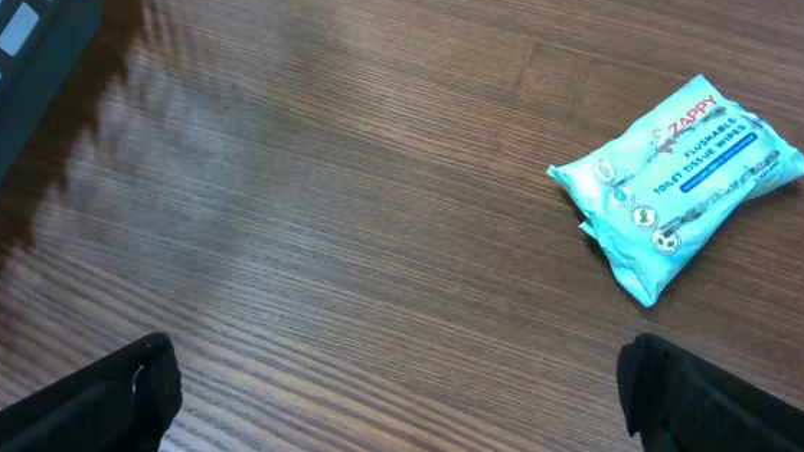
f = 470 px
Tell me how much farther the gripper must advance to line up with the wipes pack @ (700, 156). I need it in cm.
15.6
How much do the fingers need to go left or right to get in line with the wipes pack? I need it in cm. Positive means right.
+15.5
